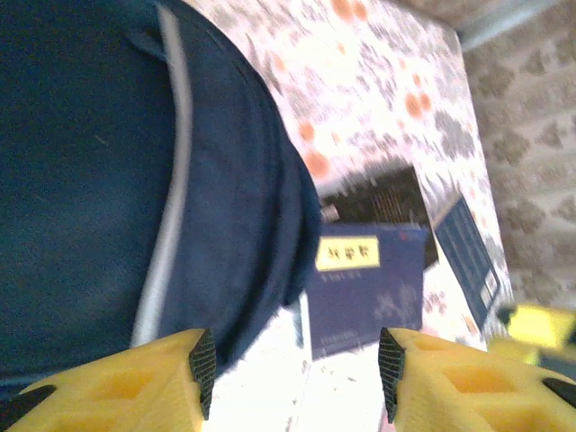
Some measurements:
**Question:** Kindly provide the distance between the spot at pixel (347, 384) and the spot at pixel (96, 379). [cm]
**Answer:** 35.4 cm

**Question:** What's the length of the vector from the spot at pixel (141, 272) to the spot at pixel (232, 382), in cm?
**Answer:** 15.3 cm

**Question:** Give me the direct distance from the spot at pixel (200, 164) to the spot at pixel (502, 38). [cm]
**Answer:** 74.6 cm

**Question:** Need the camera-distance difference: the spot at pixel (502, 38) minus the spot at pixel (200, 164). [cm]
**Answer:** 46.6 cm

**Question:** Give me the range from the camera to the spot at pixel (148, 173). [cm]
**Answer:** 21.1 cm

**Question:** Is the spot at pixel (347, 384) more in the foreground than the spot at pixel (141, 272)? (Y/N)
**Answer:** N

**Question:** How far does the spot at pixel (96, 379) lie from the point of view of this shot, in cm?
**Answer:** 6.6 cm

